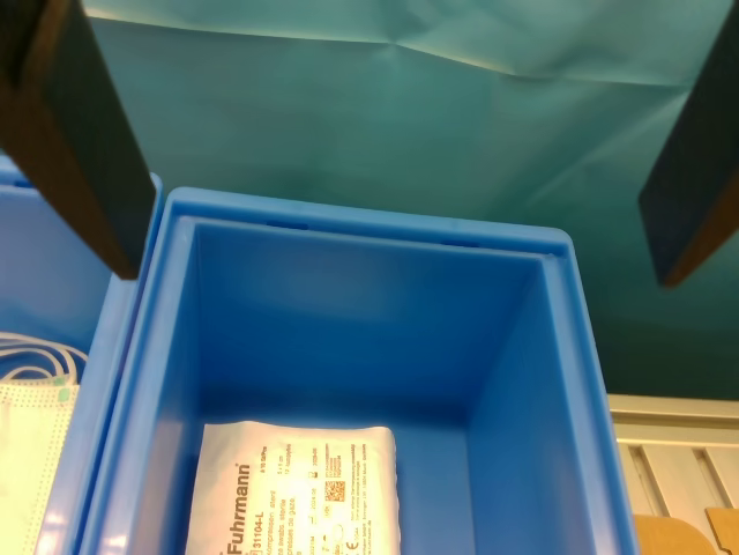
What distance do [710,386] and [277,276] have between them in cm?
48.2

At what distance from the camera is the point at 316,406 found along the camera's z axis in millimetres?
332

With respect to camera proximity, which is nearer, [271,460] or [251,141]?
[271,460]

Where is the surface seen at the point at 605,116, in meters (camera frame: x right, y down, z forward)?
(0.131, -0.090, 0.405)

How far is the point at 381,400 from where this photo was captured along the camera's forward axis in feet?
1.11

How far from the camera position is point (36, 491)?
0.29 meters

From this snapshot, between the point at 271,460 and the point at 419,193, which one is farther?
the point at 419,193

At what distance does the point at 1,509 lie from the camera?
28.1 centimetres

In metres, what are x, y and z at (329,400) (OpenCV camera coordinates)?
(-0.020, 0.058, 0.333)

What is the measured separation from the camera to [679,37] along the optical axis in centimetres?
37.0

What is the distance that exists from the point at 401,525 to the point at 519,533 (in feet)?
0.20

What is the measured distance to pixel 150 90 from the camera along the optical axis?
0.38 meters

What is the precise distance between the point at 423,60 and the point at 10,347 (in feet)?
0.80

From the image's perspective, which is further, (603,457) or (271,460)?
(271,460)

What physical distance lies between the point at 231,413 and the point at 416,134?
0.19 m

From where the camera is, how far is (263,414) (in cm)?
32.9

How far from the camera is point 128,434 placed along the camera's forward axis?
201mm
